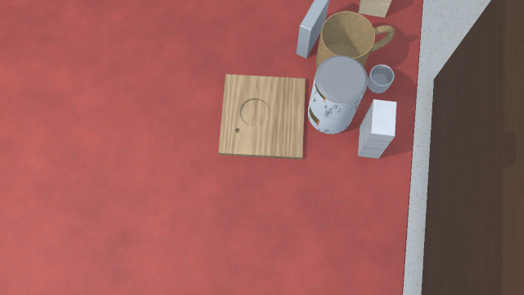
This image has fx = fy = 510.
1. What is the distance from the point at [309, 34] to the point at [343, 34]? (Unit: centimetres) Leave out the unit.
7
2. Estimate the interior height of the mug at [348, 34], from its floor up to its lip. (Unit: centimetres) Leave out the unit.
8
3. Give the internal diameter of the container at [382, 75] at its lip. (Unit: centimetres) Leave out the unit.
3
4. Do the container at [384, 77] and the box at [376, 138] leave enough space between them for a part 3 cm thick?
Yep.
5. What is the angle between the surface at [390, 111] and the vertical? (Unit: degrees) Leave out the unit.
90
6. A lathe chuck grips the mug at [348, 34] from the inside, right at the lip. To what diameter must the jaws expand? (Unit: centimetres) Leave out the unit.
7
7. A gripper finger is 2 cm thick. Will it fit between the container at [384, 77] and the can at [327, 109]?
Yep.
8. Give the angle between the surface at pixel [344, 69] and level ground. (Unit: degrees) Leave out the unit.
0
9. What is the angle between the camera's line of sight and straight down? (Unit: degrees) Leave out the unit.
18
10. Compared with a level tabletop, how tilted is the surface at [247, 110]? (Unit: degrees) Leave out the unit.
0
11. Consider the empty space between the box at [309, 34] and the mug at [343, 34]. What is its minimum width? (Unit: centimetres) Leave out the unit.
1
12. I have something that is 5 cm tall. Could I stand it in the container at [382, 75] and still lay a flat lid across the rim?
Nope.
